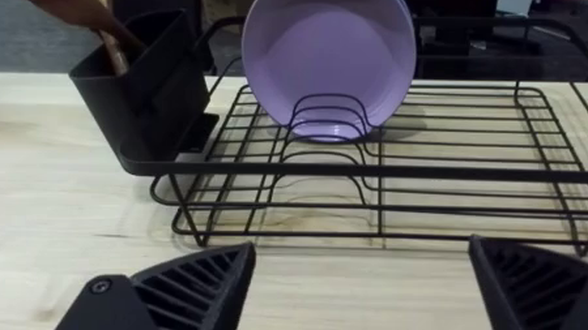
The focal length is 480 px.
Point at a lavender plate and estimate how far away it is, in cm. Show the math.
Position in the image: (328, 47)
Opposite edges: (242, 58), (416, 58)
Span in pixels = 416 - 242 = 174 px
Real span: about 17.3 cm
Depth = focal length * real span / span in pixels = 480 * 17.3 / 174 = 47.7 cm
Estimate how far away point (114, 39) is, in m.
0.413
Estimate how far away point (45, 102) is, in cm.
61.0
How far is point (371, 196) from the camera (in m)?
0.448
